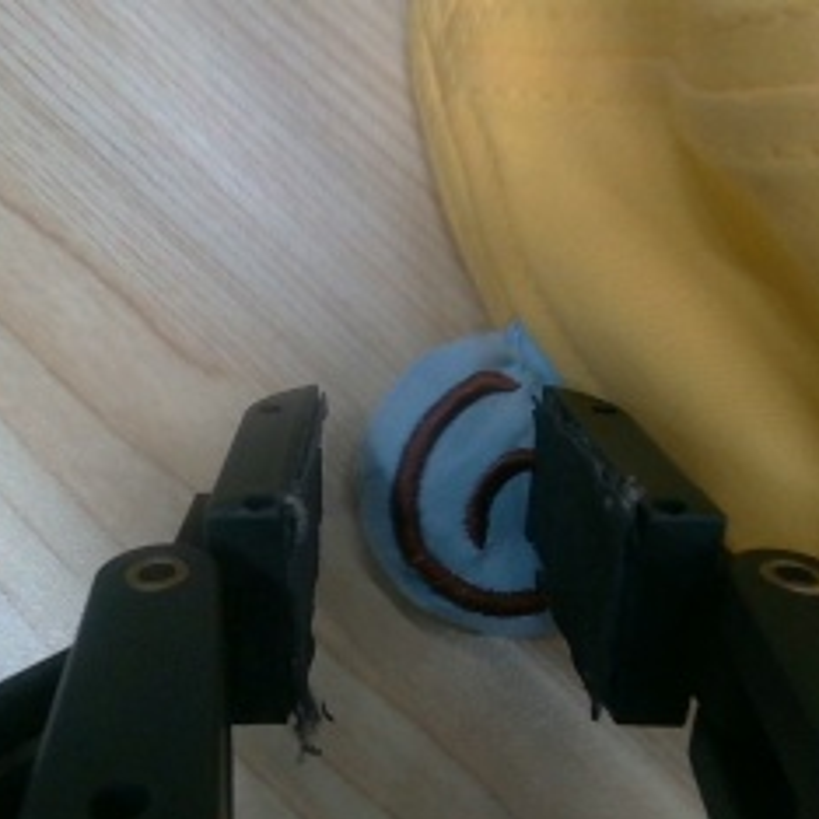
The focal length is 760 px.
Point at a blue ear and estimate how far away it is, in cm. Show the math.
Position in the image: (453, 509)
Edge pixels: (454, 623), (462, 336)
Size in the image = √((462 - 454)² + (623 - 336)²) = 287 px
Physical size ≈ 4.5 cm
Depth = focal length × physical size / size in the image = 760 × 4.5 / 287 = 11.9 cm
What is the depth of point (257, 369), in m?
0.120
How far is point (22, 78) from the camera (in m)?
0.123
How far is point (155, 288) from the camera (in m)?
0.120
